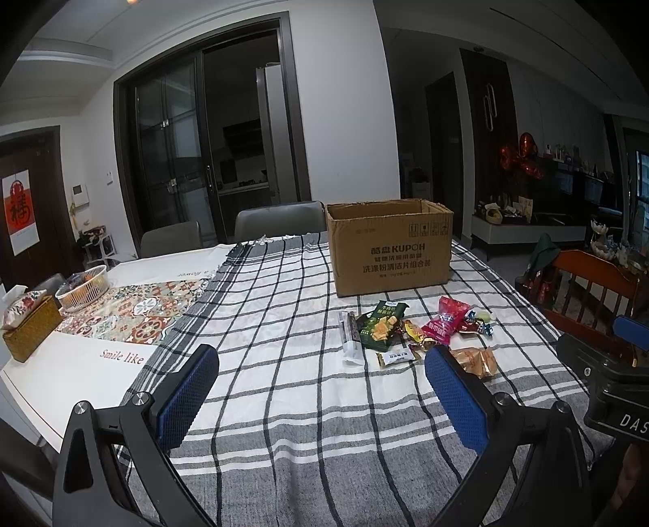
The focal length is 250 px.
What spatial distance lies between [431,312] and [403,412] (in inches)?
8.24

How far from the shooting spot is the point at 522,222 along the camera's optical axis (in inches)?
76.22

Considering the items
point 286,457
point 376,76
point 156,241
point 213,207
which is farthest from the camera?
point 213,207

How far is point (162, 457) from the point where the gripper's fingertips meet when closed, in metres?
0.099

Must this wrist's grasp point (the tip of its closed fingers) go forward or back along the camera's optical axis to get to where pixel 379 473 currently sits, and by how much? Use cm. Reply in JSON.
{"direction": "forward", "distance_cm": 4.5}

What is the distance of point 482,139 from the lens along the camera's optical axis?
191.7cm

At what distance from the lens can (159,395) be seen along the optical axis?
66 millimetres

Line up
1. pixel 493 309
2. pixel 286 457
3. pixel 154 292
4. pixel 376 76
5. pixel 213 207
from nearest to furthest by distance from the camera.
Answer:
pixel 286 457 → pixel 493 309 → pixel 154 292 → pixel 376 76 → pixel 213 207

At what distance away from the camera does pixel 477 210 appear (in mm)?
2214

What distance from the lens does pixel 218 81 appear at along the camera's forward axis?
2.565m

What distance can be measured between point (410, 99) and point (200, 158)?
326.5 cm

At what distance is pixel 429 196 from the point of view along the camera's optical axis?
341.2 cm

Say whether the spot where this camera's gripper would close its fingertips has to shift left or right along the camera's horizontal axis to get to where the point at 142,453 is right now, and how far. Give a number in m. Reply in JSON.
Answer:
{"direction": "left", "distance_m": 0.048}

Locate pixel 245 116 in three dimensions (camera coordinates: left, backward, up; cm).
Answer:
(113.6, -304.8, 237.7)

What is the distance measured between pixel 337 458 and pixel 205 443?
150 mm

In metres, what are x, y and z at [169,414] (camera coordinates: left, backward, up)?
(0.049, -0.061, -0.045)

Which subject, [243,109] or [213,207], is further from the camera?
[243,109]

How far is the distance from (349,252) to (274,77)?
168.3 cm

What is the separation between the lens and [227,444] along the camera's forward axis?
215 millimetres

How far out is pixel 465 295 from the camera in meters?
0.426

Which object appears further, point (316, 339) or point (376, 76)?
point (376, 76)

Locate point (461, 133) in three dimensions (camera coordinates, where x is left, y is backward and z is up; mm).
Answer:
(-1593, -2182, 1620)

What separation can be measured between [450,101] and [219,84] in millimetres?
3177

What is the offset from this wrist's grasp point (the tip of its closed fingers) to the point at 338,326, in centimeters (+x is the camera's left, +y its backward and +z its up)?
(-2.7, -26.7, -4.7)

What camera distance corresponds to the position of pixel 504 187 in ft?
6.850

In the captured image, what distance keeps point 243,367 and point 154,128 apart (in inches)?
82.06
